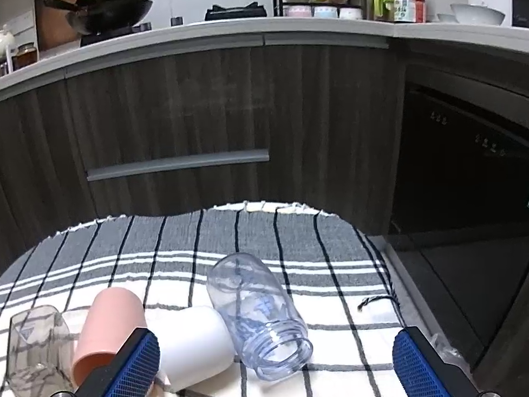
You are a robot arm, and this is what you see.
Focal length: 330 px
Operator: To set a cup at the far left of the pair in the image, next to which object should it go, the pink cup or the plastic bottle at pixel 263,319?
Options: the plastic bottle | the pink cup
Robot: the pink cup
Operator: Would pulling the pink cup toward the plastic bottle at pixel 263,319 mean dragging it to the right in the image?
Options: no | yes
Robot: yes
